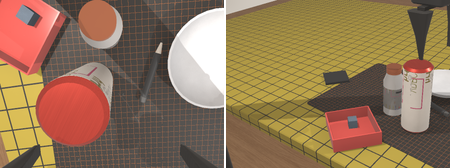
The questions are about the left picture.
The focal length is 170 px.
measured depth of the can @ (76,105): 11.2 cm
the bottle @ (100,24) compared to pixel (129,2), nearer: the bottle @ (100,24)
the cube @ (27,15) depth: 21.0 cm
